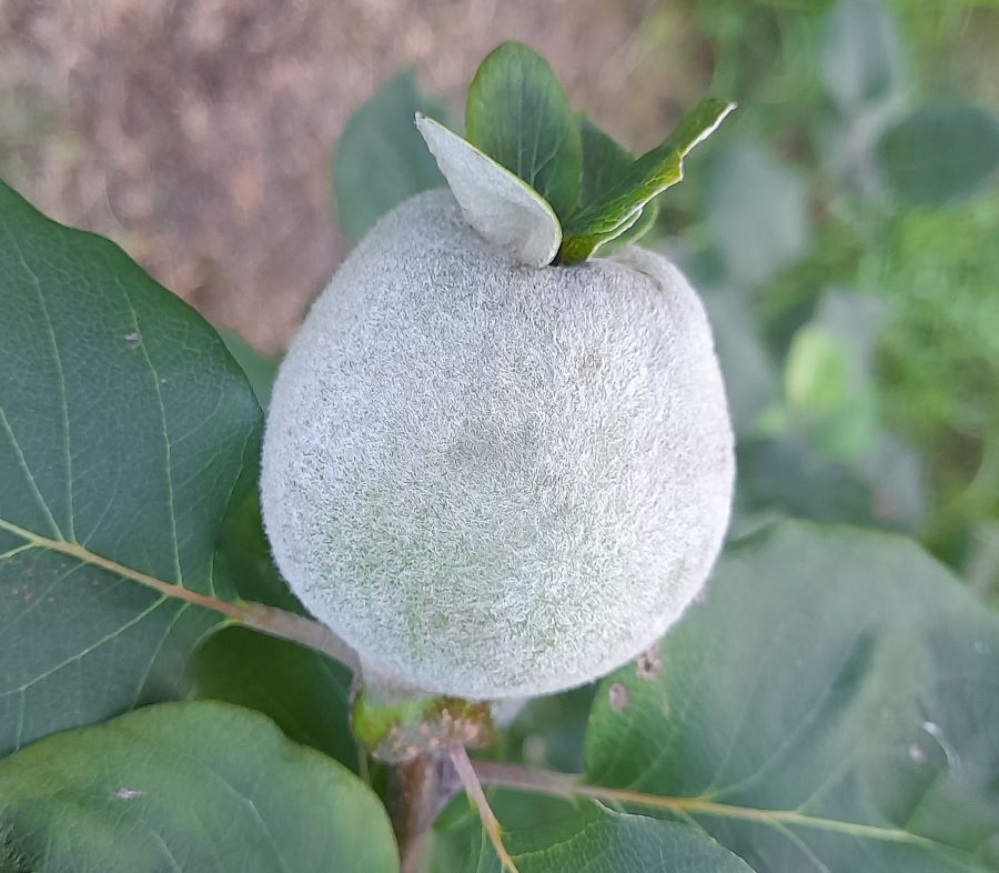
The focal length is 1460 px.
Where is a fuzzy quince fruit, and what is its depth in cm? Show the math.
Location: (497, 457)
Edge pixels: (382, 221), (599, 674)
Size in pixels = √((599 − 382)² + (674 − 221)²) = 502 px
Physical size ≈ 4.7 cm
Depth = focal length × physical size / size in pixels = 1460 × 4.7 / 502 = 13.7 cm
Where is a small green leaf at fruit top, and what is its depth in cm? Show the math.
Location: (527, 124)
Edge pixels: (492, 53), (569, 213)
Size in pixels = √((569 − 492)² + (213 − 53)²) = 178 px
Physical size ≈ 1.8 cm
Depth = focal length × physical size / size in pixels = 1460 × 1.8 / 178 = 14.8 cm
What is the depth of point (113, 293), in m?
0.159
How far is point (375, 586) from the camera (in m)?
0.140
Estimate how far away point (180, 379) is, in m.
0.162
